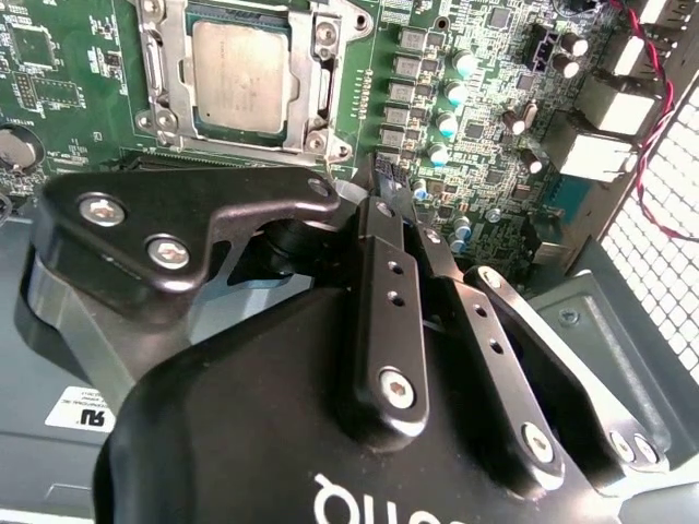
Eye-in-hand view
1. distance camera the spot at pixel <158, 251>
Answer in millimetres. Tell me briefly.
Depth: 74 millimetres.
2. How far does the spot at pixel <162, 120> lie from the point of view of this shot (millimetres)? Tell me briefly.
Close to 198 millimetres.
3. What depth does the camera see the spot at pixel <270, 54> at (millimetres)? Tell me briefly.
Looks like 177 millimetres.
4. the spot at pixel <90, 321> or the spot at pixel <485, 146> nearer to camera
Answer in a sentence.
That's the spot at pixel <90, 321>.
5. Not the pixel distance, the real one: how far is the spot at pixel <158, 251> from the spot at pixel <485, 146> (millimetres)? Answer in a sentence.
They're about 171 millimetres apart.
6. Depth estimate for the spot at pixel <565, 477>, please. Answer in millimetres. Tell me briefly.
78 millimetres or so.
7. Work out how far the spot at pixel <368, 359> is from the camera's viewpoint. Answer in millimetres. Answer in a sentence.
It's 71 millimetres away.
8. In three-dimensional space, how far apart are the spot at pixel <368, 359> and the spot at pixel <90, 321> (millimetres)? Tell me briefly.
About 46 millimetres.
